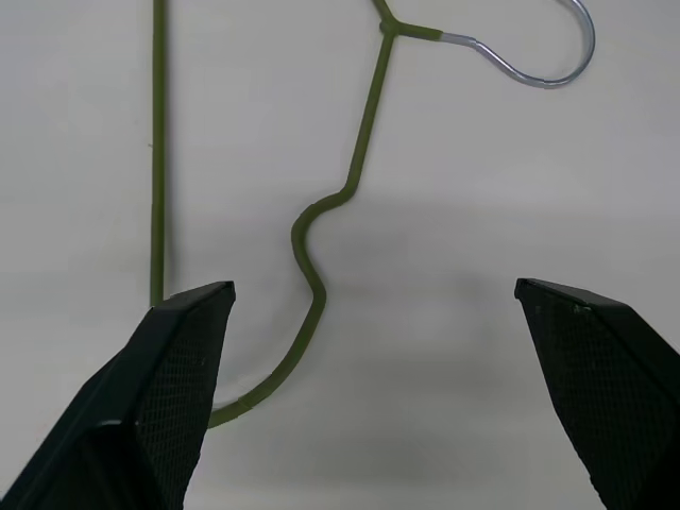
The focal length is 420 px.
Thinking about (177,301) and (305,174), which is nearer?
(177,301)

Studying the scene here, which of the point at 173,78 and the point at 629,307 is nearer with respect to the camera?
the point at 629,307

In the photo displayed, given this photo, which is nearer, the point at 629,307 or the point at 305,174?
the point at 629,307

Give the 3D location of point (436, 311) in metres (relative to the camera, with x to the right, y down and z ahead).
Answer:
(0.030, 0.017, 0.126)

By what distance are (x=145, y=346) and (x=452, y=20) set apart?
5.78 inches

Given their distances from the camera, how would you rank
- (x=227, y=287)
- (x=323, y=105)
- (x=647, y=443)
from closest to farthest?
(x=647, y=443) → (x=227, y=287) → (x=323, y=105)

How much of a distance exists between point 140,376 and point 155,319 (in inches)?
0.51

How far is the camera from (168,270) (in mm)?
123

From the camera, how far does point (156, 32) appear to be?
5.24 inches

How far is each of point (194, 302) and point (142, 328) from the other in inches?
0.48

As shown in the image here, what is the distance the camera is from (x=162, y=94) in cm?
13.1

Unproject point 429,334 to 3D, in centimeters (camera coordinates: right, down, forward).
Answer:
(2.8, 2.4, 12.4)

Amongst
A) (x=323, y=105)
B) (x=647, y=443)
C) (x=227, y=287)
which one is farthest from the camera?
(x=323, y=105)

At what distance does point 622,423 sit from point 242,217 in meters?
0.10

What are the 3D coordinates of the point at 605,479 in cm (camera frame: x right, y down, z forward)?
(4.4, 3.7, 6.8)

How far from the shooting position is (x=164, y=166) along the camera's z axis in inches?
5.03

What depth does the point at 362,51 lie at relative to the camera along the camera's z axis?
0.14 m

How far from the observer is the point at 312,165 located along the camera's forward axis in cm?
13.2

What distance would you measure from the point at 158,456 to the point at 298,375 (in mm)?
58

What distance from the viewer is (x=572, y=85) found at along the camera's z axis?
0.502 feet

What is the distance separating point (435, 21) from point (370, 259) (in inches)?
3.52

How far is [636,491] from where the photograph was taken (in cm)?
6.1

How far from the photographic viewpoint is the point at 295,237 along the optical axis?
0.13m
